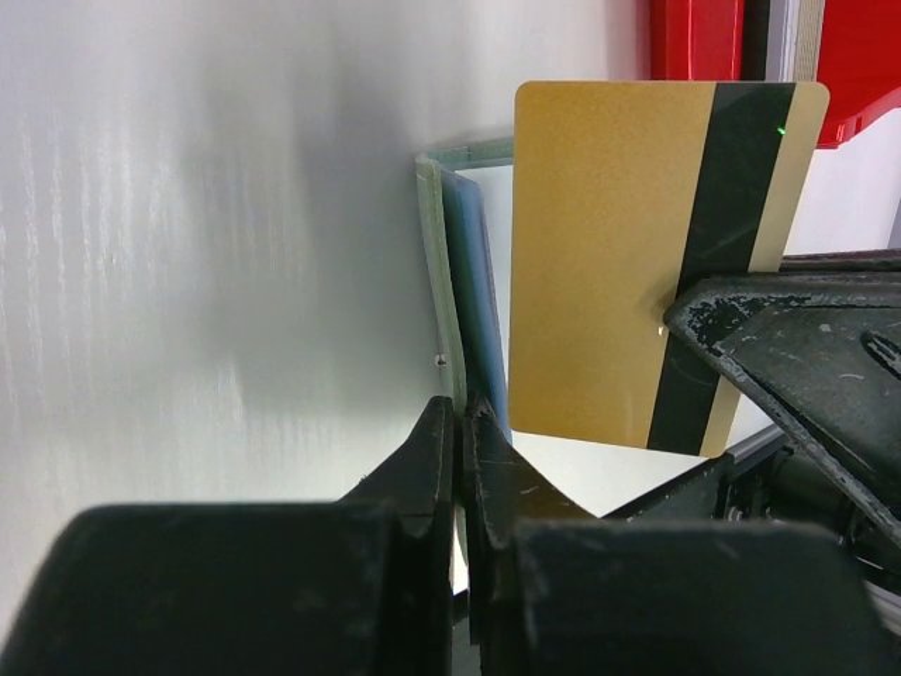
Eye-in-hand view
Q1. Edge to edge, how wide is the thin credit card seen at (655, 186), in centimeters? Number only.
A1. 5.2

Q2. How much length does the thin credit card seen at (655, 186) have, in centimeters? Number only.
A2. 8.1

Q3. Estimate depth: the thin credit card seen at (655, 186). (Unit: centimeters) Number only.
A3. 10.6

